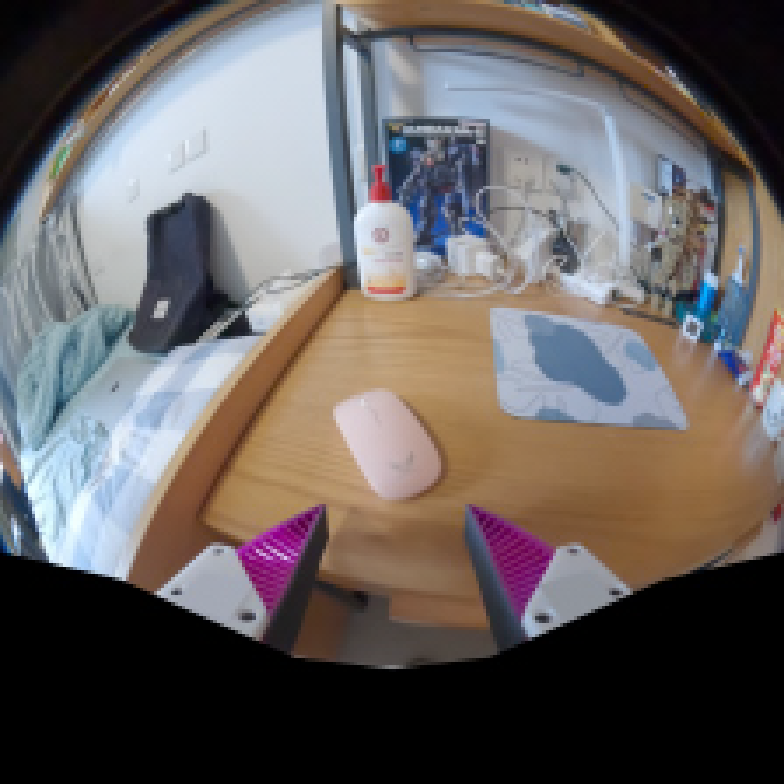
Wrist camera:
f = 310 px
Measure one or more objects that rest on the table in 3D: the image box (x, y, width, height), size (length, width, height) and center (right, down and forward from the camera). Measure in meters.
1. pink computer mouse: [332, 388, 109, 112], [0.108, 0.060, 0.020], [-0.007, 0.042, 0.253] m

